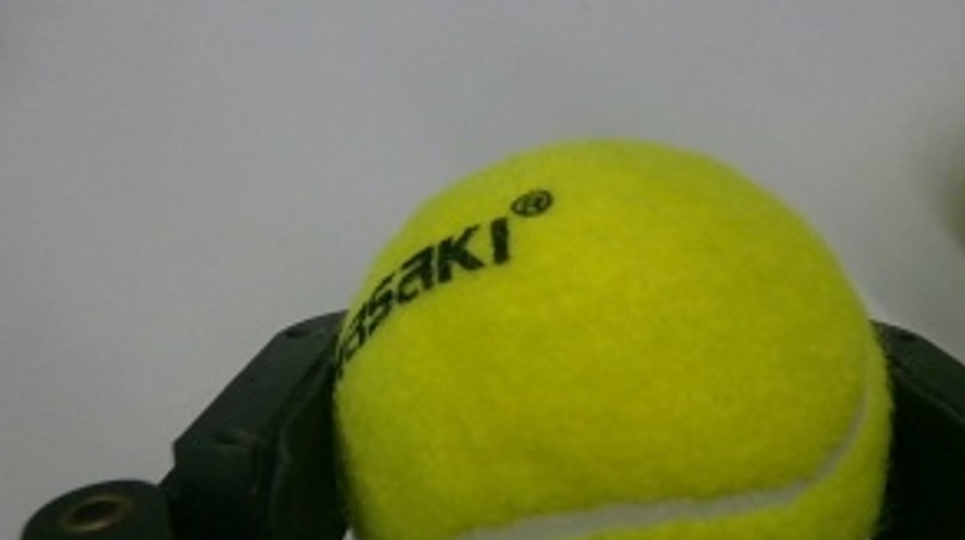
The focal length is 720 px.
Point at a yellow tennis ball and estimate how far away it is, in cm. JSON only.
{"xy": [614, 383], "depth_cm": 6.3}
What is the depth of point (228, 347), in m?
0.179
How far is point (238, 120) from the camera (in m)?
0.202
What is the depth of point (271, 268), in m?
0.186
